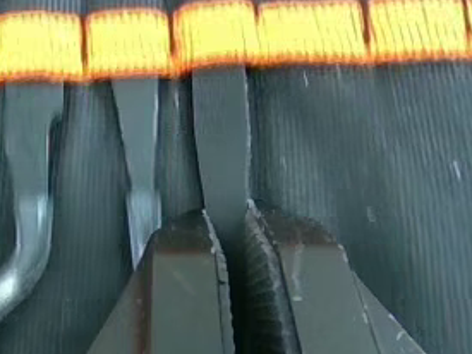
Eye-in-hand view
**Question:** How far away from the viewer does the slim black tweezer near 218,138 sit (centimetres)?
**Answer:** Approximately 10.2 centimetres.

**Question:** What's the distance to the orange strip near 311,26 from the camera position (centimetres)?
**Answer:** Approximately 10.8 centimetres.

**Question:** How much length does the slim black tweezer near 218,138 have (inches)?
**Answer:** Approximately 1.2 inches.

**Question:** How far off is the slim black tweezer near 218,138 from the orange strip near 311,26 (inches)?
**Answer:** Approximately 1.0 inches.

